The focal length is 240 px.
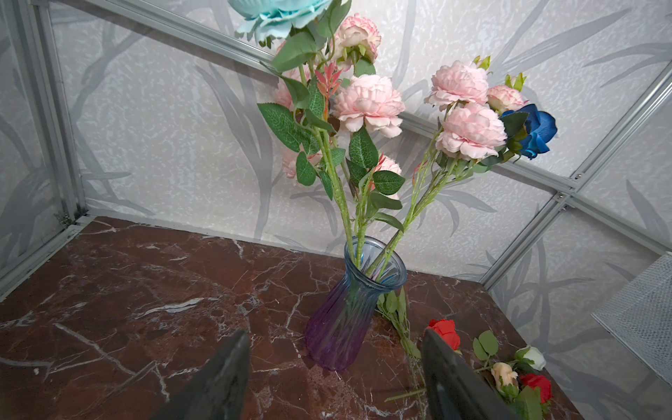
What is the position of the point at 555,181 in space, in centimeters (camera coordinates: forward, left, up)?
(64.6, -60.7, 7.1)

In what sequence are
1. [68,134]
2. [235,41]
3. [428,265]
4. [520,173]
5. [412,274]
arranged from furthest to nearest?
[428,265], [412,274], [520,173], [68,134], [235,41]

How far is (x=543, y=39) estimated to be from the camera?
49.0 centimetres

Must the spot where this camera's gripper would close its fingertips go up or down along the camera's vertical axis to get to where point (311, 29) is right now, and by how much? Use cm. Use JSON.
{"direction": "up", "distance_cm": 17.3}

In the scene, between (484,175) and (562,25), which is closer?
(562,25)

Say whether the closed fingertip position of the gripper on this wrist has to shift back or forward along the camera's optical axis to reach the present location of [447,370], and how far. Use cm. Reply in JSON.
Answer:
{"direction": "back", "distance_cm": 2.3}

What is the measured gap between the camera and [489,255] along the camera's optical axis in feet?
2.676

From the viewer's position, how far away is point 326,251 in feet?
2.300

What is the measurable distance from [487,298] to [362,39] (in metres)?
0.818

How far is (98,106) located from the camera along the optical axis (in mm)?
442

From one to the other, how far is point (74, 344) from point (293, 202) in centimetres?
42.6

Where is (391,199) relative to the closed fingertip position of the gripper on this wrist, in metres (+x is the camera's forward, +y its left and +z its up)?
(0.143, -0.058, 0.060)

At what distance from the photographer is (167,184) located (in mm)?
538

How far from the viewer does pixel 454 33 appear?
465 millimetres

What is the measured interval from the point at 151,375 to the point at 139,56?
19.14 inches

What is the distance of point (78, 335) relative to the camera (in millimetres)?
340

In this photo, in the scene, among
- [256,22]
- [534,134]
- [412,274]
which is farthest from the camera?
[412,274]

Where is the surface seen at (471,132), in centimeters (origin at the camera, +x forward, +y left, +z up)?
(27.5, -15.9, 8.3)

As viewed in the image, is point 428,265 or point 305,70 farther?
point 428,265

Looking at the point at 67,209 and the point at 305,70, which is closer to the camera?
the point at 305,70

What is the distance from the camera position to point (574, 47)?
0.505 m

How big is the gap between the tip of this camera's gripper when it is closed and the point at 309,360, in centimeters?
39.2

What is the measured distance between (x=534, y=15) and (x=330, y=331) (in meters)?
0.683

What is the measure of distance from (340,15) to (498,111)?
301 millimetres

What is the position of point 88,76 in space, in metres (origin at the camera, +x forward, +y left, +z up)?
(0.418, 0.438, 0.220)

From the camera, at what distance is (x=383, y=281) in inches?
14.43

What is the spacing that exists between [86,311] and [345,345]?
41.1 centimetres
